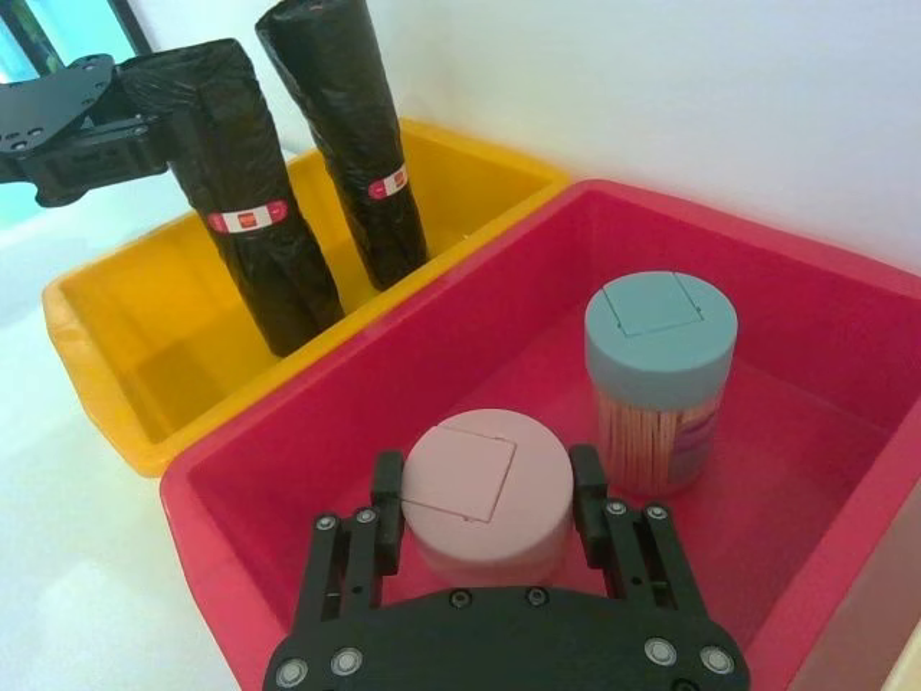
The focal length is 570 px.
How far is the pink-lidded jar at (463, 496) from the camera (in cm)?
16.0
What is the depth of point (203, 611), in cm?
15.7
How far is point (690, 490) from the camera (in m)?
0.219
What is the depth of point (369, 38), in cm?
26.1
